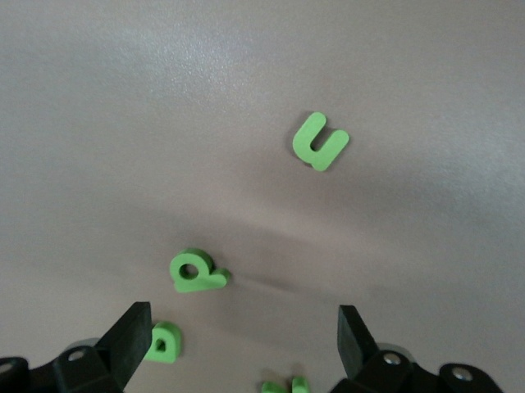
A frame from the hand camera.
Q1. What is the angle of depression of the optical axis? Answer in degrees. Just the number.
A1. 76

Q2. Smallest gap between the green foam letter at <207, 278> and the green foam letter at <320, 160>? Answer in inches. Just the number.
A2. 3.0

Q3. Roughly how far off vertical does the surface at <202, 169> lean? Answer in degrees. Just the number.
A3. 90

